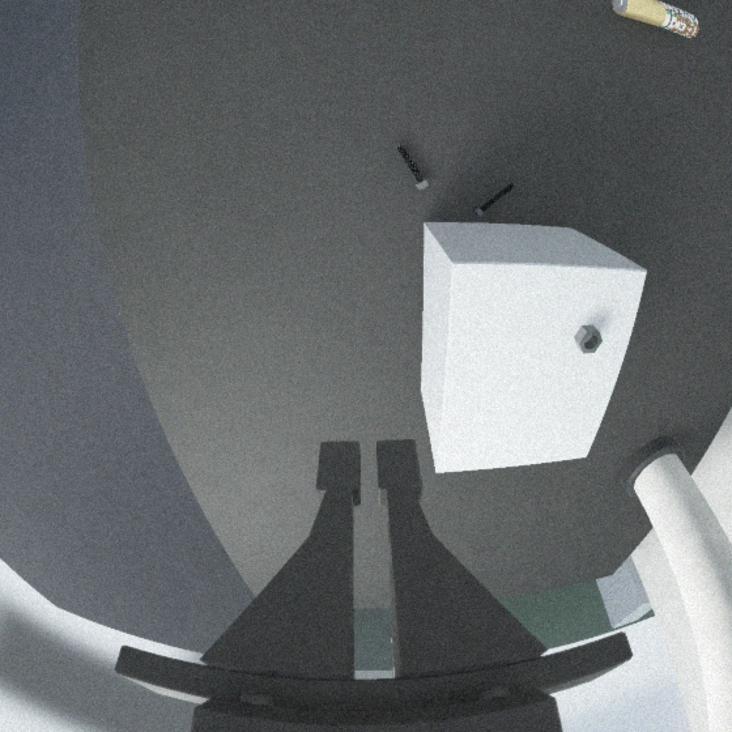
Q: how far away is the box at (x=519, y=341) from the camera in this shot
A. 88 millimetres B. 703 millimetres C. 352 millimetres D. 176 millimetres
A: D. 176 millimetres
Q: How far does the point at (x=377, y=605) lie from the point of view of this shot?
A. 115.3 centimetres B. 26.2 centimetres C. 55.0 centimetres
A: C. 55.0 centimetres
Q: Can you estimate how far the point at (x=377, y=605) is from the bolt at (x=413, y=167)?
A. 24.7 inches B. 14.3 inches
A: A. 24.7 inches
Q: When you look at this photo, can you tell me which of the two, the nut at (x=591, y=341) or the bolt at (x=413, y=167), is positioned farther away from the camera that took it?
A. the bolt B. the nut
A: A. the bolt
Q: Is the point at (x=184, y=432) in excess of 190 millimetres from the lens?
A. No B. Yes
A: B. Yes
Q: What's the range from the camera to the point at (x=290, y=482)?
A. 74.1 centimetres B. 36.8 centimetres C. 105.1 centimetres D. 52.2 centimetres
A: B. 36.8 centimetres
